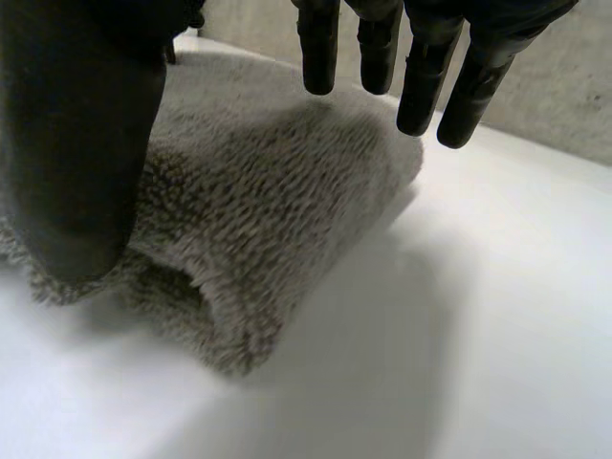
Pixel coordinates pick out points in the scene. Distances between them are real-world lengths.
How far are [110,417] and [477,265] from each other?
7.51 inches

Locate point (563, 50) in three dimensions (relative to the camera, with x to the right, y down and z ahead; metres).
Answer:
(0.349, -0.236, 0.499)

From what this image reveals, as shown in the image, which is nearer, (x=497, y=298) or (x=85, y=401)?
(x=85, y=401)

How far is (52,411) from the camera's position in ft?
0.408

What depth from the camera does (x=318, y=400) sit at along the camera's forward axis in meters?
0.138

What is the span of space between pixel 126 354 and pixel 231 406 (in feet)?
0.151

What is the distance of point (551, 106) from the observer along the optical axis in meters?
0.526

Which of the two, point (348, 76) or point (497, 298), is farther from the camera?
point (348, 76)

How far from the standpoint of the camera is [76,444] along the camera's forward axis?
11.8cm

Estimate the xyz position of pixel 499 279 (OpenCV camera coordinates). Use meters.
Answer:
(0.108, 0.029, 0.205)

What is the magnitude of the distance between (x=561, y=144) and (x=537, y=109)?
0.200 ft

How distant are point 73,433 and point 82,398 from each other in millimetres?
12

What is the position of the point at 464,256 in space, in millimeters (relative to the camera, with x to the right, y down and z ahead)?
(94, 18, 220)

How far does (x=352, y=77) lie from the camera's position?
0.687 meters

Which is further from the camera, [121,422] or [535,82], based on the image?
[535,82]

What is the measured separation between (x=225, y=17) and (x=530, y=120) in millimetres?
646

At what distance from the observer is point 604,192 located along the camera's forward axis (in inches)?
15.58

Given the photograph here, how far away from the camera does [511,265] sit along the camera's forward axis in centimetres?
21.4

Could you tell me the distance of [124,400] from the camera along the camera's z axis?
0.427 ft

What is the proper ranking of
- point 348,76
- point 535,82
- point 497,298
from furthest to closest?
point 348,76
point 535,82
point 497,298

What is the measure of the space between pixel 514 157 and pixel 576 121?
0.152m

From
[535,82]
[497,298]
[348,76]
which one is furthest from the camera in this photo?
[348,76]

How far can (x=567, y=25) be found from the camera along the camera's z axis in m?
0.489
